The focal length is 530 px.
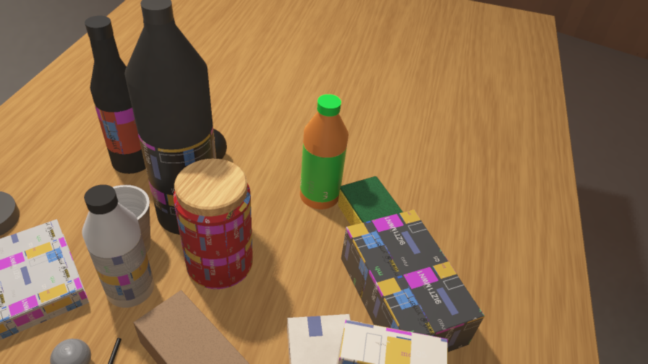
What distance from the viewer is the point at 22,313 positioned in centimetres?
58.0

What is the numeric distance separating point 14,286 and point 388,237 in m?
0.44

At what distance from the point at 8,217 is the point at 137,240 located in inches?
9.40

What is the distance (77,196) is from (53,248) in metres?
0.12

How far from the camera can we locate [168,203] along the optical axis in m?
0.67

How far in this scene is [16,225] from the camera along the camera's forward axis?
70.0 cm

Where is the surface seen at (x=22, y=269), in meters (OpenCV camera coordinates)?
(-0.354, 0.103, 0.617)

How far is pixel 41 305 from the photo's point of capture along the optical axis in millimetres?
588

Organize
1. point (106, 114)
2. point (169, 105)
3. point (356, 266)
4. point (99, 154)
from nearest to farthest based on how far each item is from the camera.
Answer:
1. point (169, 105)
2. point (356, 266)
3. point (106, 114)
4. point (99, 154)

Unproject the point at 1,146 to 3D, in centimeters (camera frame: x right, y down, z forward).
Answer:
(-49.2, -5.4, 80.2)

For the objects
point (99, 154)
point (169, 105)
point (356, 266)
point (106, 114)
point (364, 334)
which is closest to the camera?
point (364, 334)

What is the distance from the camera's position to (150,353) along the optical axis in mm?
579

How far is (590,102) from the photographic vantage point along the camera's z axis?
2.33 m

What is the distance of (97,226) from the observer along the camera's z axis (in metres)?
0.54

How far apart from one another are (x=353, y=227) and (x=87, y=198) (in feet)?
1.00

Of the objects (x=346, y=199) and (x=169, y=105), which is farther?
(x=346, y=199)

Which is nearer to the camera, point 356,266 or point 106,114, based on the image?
point 356,266

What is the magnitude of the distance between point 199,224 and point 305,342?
6.88 inches

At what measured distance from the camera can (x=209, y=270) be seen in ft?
2.03

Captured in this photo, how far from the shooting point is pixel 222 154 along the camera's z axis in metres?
0.79

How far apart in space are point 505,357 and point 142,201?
481 mm

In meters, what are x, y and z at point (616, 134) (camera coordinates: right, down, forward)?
(1.215, -0.197, 2.180)
